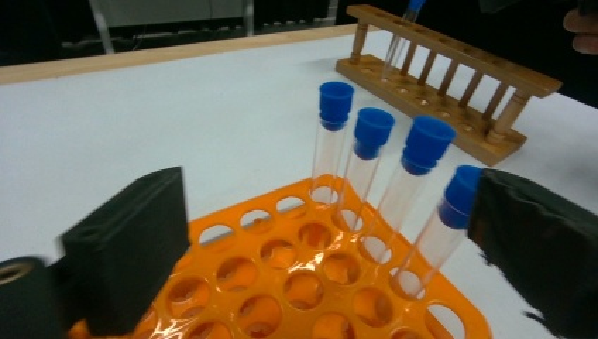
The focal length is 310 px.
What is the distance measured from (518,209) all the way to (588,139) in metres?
0.428

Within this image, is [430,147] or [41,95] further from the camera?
[41,95]

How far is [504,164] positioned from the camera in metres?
0.311

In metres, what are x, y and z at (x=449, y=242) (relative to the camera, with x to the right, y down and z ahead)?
(0.056, 0.027, 0.114)

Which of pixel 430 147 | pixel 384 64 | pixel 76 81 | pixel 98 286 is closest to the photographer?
pixel 98 286

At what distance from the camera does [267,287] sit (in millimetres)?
137

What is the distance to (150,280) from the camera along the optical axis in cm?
7.0

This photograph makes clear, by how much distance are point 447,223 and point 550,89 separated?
9.09 inches

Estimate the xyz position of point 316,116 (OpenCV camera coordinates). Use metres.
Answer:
(0.020, -0.060, 0.342)

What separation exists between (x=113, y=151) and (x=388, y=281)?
0.246 metres

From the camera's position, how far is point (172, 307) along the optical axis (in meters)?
0.129

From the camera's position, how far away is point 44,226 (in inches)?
8.03

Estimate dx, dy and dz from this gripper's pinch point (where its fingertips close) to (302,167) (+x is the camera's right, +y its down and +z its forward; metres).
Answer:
(-0.006, -0.010, 0.162)

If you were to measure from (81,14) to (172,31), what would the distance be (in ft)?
1.642

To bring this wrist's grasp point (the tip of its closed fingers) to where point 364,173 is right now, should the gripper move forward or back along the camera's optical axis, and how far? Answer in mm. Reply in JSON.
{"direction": "forward", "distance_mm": 33}

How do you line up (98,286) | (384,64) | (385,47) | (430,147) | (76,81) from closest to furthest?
(98,286) → (430,147) → (76,81) → (384,64) → (385,47)

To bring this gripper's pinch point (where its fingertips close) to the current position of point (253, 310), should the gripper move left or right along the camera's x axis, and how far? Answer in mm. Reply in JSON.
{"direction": "left", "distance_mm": 30}

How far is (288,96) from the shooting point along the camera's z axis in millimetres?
368

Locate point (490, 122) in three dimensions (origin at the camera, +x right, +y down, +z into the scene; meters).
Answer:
(0.216, -0.054, 0.343)

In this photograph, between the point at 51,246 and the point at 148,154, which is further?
the point at 148,154

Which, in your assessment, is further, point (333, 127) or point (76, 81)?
point (76, 81)

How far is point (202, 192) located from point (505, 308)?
226 millimetres

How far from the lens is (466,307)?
0.458ft

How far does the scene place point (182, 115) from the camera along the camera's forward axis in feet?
1.039

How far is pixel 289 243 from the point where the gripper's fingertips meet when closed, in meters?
0.056

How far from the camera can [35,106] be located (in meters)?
0.300

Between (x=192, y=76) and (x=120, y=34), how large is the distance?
6.276ft
